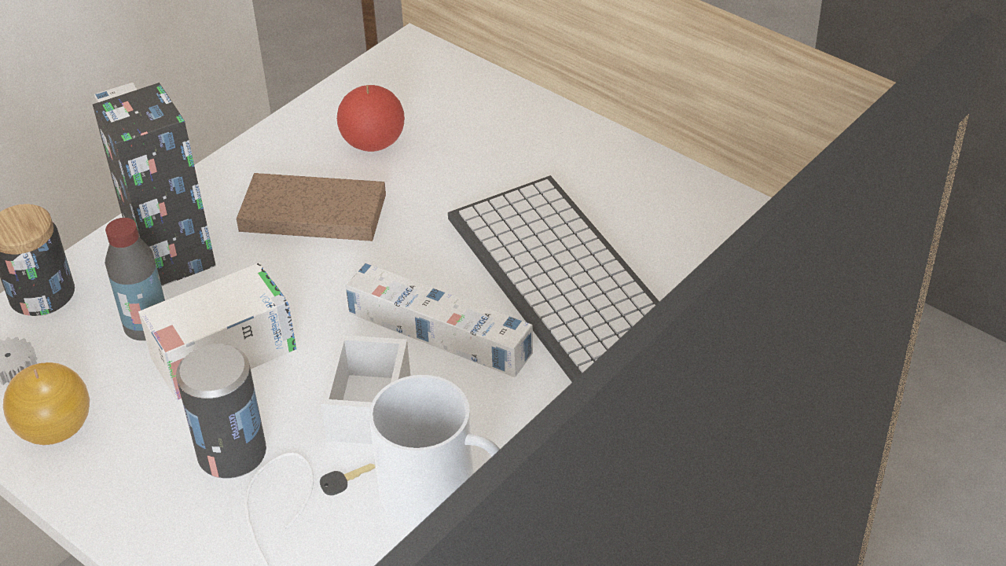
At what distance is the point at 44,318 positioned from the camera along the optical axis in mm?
1590

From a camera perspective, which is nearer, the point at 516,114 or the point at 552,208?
the point at 552,208

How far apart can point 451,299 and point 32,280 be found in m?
0.43

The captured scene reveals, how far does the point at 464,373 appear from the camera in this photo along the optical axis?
1.52 m

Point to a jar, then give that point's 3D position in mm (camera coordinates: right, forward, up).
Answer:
[33,261], at (-475, 1536, 22)

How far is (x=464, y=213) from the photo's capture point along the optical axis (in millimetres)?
1667

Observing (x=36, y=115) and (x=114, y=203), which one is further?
(x=114, y=203)

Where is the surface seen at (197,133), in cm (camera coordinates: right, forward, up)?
(-45.4, 225.5, 22.2)

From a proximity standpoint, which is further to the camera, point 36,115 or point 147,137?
point 36,115

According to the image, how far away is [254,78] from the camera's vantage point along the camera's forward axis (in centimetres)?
229.8

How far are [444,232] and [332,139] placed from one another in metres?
0.22

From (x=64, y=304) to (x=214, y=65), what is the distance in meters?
0.71

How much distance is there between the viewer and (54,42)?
1970 millimetres

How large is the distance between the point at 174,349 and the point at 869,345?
0.70 m

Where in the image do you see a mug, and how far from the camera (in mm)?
(420, 425), 1416 mm

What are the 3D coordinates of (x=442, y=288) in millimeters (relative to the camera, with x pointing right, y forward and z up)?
(-64, 1607, -5)

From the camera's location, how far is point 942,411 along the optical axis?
263.6 centimetres

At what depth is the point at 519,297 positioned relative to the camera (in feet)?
5.17

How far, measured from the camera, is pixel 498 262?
5.291ft
